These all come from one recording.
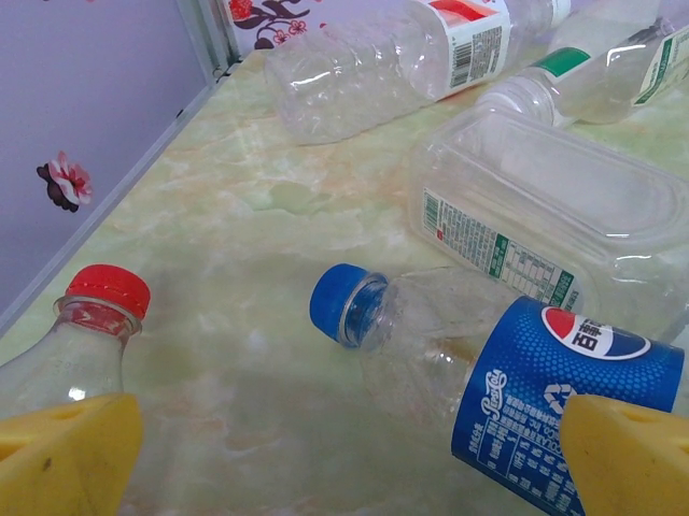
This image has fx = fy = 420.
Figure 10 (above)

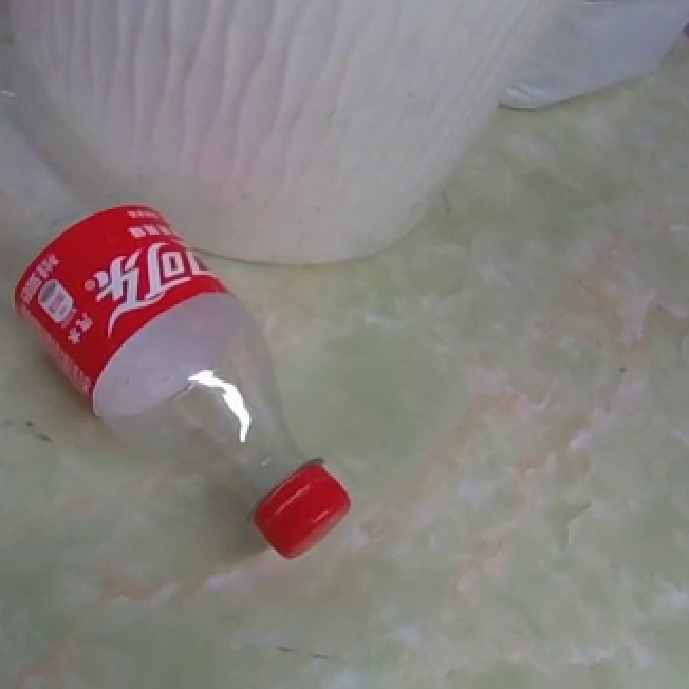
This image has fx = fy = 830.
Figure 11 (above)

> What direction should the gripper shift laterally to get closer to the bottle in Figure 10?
right
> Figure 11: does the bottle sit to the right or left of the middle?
left
